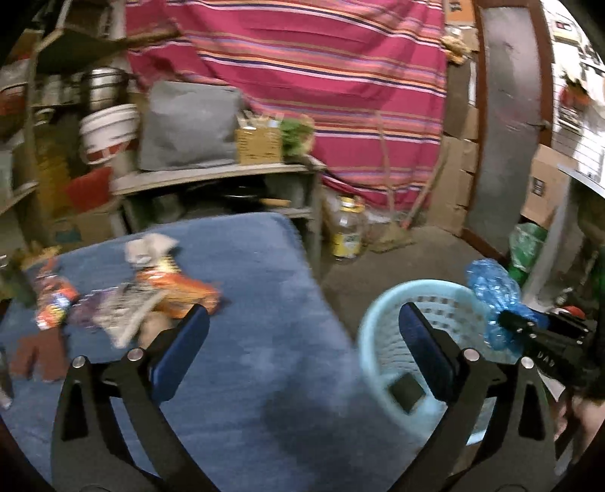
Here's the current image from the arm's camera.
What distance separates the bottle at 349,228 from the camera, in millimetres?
1139

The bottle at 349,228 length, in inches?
12.5

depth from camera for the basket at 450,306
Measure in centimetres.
31.3

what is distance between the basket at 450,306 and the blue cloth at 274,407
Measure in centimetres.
30.3

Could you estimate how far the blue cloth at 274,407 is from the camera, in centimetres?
17.1

